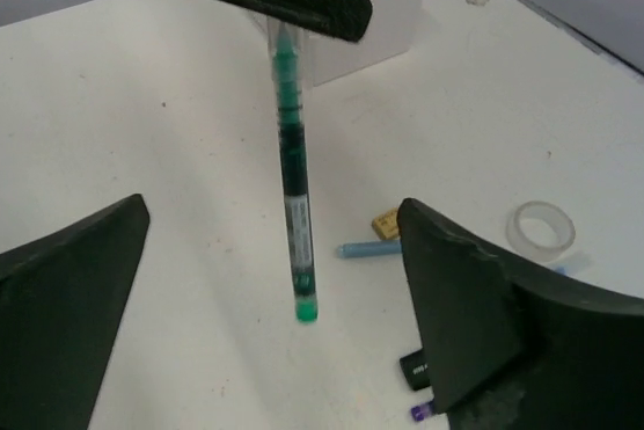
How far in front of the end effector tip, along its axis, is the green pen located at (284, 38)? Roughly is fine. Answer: ~4 centimeters
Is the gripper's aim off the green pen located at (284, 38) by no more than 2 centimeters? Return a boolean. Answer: false
